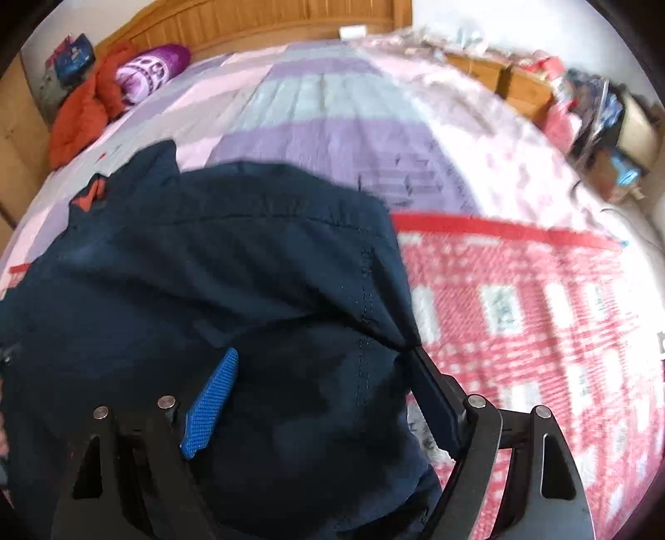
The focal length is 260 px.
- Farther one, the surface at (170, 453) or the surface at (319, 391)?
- Between the surface at (170, 453) and the surface at (319, 391), the one lying at greater depth is the surface at (319, 391).
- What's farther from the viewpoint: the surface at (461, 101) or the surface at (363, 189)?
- When the surface at (461, 101) and the surface at (363, 189) are compared by camera distance, the farther is the surface at (461, 101).
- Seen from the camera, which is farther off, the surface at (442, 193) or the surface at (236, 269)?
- Looking at the surface at (442, 193) and the surface at (236, 269), the one further back is the surface at (442, 193).
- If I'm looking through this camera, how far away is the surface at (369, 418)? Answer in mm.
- Seen from the camera, the surface at (369, 418) lies at a depth of 100 mm.
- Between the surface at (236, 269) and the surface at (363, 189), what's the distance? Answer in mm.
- Straight-line distance, the surface at (236, 269) to the surface at (363, 189): 159 mm.
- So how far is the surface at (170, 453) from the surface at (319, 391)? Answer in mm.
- The surface at (319, 391) lies at a distance from the surface at (170, 453) of about 72 mm.
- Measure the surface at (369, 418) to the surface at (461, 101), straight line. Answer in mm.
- In the real scene, the surface at (369, 418) and the surface at (461, 101) are separated by 593 mm, point to point.
